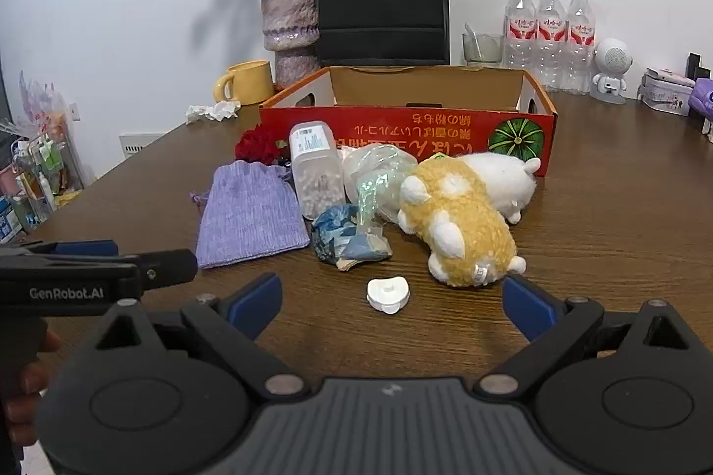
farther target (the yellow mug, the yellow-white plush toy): The yellow mug.
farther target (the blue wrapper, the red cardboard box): The red cardboard box.
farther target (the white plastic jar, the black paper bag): The black paper bag.
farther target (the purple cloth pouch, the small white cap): The purple cloth pouch.
